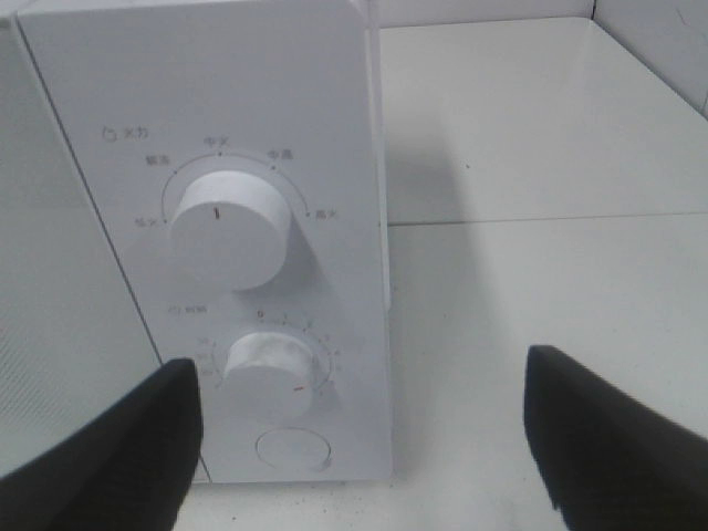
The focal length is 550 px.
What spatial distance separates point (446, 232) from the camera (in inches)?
18.39

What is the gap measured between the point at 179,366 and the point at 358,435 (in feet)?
0.533

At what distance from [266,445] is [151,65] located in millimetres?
178

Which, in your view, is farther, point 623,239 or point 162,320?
point 623,239

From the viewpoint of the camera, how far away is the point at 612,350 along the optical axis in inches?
14.50

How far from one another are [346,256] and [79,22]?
0.337ft

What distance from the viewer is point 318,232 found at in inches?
7.24

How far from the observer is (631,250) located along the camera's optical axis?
449 mm

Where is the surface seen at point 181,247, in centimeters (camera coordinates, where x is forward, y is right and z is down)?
(16.9, -5.3, 0.1)

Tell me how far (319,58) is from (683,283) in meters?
0.380

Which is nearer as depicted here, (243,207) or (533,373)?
(533,373)

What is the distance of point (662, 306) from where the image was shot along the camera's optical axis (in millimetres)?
399

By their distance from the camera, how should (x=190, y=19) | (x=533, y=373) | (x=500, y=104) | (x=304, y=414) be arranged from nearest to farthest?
(x=533, y=373) → (x=190, y=19) → (x=304, y=414) → (x=500, y=104)

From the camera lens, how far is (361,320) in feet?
0.690

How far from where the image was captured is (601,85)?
69.8 centimetres

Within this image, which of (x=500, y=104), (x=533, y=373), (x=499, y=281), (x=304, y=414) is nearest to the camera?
(x=533, y=373)

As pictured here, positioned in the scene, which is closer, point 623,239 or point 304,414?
point 304,414

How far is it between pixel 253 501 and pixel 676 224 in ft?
1.332

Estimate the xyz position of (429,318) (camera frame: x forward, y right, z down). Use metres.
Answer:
(0.390, 0.053, 0.052)

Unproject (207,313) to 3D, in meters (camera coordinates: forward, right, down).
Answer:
(0.206, -0.055, 0.025)

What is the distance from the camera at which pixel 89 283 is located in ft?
0.647

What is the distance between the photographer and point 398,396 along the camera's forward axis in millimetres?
337

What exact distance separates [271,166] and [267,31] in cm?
3.9
